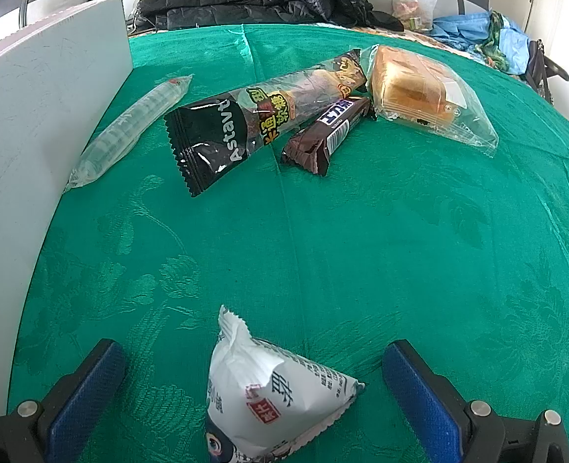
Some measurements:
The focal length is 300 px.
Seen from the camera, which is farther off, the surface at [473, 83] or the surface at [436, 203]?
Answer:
the surface at [473, 83]
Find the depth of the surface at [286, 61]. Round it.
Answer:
30 cm
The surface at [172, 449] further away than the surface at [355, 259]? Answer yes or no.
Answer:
no
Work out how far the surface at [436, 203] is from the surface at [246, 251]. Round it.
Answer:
12 cm
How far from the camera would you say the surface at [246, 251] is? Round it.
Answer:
14 cm
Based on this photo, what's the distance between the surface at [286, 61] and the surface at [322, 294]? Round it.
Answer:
28 cm
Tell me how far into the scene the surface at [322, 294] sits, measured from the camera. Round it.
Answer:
13 cm
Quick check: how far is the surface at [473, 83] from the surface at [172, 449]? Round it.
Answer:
54 cm
